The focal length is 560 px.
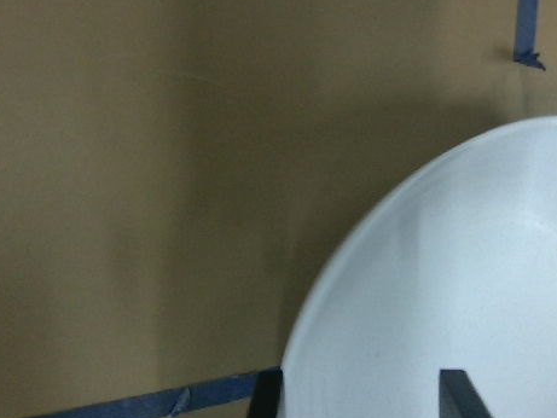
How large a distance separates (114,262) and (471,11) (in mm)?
153

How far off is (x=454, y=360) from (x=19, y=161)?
0.177m

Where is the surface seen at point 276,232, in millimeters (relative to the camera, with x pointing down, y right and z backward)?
(8, -1, -196)

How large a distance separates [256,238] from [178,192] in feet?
0.103

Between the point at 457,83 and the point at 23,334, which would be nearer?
the point at 23,334

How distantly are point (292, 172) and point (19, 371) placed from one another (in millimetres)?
106

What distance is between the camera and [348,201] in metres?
0.201

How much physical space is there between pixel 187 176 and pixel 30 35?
0.195 ft

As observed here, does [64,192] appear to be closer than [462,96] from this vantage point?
Yes

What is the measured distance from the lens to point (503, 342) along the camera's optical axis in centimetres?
23.3

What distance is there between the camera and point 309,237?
0.657ft

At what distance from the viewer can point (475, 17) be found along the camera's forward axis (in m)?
0.201

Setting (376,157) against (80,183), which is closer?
(80,183)

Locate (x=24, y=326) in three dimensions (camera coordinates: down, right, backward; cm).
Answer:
(3.6, -7.7, -17.7)

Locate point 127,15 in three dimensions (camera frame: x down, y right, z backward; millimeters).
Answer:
(-57, -44, -166)

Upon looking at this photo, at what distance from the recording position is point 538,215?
22.4 cm

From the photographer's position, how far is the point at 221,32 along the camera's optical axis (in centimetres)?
17.5

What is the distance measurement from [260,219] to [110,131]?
5.6 cm

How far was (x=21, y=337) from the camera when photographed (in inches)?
7.00

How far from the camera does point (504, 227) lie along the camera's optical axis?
8.67 inches

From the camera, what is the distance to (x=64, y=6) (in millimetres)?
161
